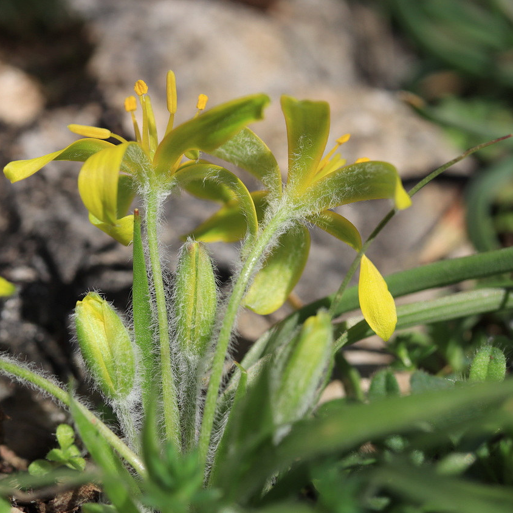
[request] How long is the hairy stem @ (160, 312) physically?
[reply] About 3.6 cm.
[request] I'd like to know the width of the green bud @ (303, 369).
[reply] I'd say 0.6 cm.
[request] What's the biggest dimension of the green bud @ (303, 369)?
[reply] Around 1.4 cm, longest side.
